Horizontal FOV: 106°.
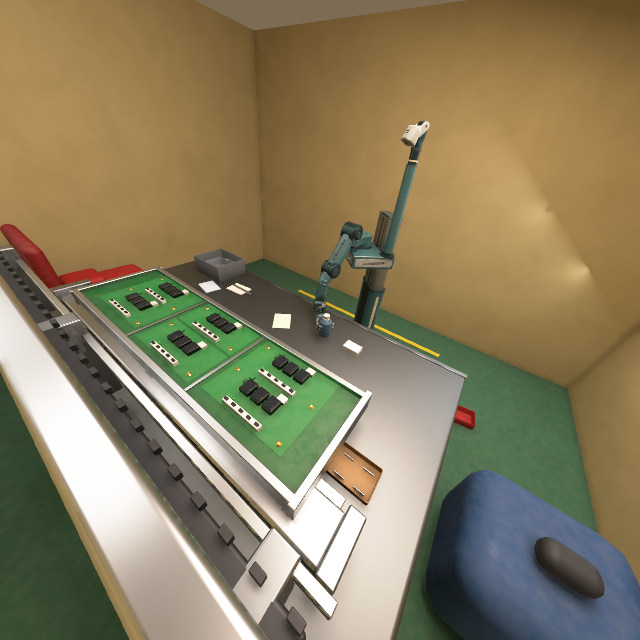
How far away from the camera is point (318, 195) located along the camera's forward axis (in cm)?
294.2

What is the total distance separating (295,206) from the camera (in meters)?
3.210

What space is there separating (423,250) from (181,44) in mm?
2931

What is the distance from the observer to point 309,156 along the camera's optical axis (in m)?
2.789

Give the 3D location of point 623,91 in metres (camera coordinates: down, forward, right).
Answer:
(-1.395, 1.452, 1.853)

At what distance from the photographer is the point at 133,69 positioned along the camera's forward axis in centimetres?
195.7

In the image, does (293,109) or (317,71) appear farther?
(293,109)

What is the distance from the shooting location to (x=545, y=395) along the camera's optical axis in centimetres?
220.6

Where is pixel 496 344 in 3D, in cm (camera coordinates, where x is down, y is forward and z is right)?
(25.8, 250.2, 185.7)

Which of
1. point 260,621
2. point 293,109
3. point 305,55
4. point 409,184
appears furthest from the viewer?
point 293,109

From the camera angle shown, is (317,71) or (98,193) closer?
(98,193)

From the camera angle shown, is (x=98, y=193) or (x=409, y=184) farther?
(x=98, y=193)

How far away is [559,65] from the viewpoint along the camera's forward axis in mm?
1543

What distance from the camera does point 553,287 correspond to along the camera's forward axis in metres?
2.038

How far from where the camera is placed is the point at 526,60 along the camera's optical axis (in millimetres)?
1609

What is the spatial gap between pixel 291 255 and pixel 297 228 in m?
0.437

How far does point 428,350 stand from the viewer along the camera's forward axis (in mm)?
2540

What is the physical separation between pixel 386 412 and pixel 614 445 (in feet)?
5.892

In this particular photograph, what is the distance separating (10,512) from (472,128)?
3820mm

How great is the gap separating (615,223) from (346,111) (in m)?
2.399

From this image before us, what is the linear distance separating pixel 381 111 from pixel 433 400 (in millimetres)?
2552

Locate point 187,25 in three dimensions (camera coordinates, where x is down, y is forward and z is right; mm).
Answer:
(-2611, 2109, -1175)

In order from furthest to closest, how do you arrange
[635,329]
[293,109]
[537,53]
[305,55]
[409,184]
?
1. [293,109]
2. [305,55]
3. [635,329]
4. [537,53]
5. [409,184]
